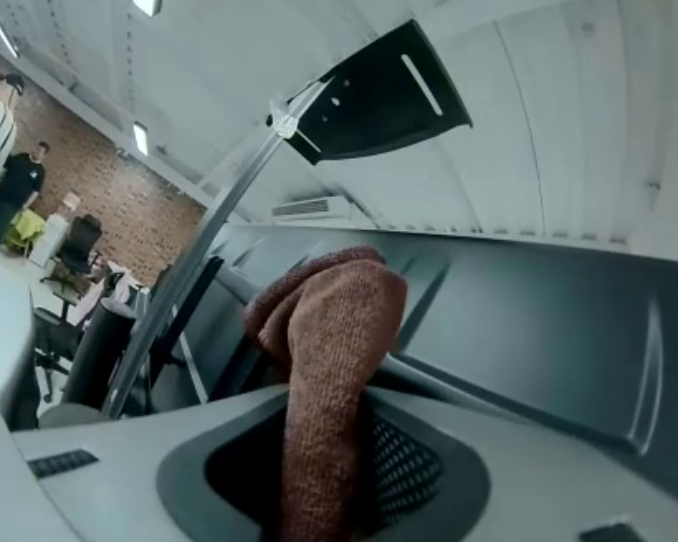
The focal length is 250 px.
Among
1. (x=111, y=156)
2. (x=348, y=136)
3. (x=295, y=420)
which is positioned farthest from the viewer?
(x=111, y=156)

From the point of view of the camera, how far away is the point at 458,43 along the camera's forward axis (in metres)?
0.815

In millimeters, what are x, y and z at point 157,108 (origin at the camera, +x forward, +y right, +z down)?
(2382, -2314, -2063)

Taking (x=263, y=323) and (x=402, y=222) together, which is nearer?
(x=263, y=323)

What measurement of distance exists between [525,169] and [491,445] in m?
1.731

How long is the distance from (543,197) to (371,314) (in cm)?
188.4

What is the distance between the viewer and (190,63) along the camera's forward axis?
60.73 inches

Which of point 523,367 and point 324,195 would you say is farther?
point 324,195

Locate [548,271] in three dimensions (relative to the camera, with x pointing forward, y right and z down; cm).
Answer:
(12.7, 12.7, 0.2)

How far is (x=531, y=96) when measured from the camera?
85.4 centimetres

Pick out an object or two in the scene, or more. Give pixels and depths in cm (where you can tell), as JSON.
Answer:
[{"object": "dark panel", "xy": [601, 351]}, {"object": "cloth", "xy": [336, 364], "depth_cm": 8.7}]

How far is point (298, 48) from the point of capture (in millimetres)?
1173

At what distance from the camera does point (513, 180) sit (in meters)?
1.365

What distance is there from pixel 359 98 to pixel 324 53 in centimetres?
142.6

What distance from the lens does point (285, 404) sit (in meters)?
0.086

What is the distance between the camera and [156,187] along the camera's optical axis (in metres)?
3.494

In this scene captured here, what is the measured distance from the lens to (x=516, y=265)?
0.466ft

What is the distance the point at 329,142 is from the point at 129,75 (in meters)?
3.564
